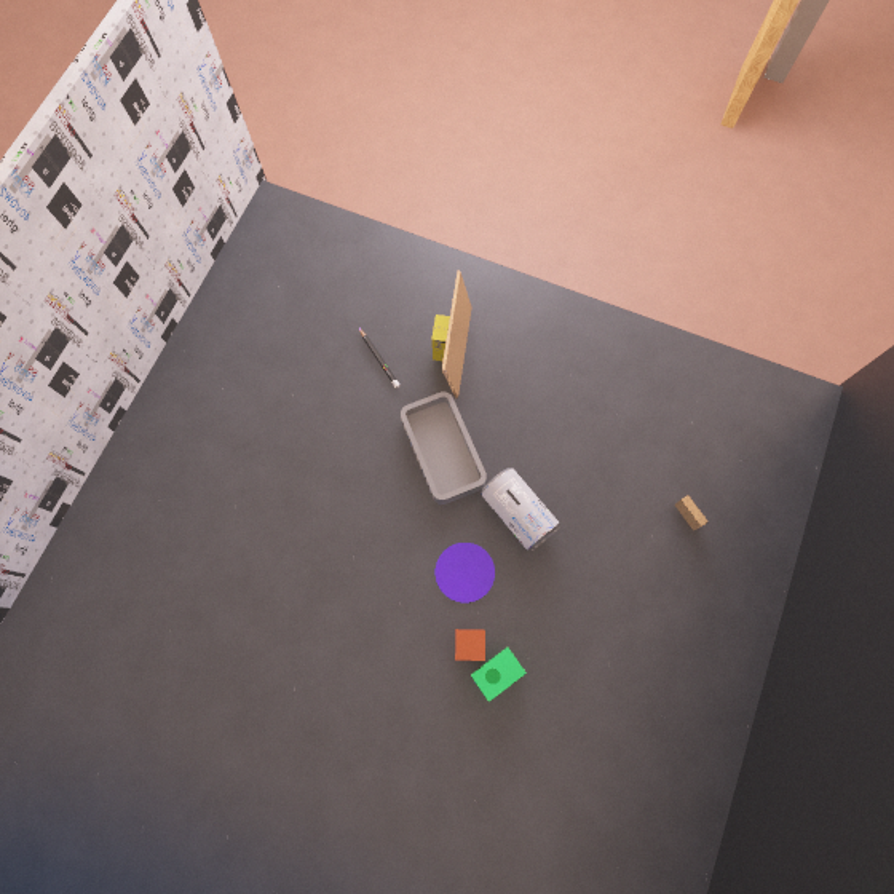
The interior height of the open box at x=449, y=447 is 2.6 centimeters.
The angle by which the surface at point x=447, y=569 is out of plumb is 90°.
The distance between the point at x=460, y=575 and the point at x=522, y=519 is 13.6 centimeters.
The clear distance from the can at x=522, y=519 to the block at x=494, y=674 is 14.9 centimeters.
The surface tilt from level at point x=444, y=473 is 0°.
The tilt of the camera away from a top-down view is 18°.
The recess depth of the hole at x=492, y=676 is 1.2 centimeters.
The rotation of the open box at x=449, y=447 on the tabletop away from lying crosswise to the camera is 68°.
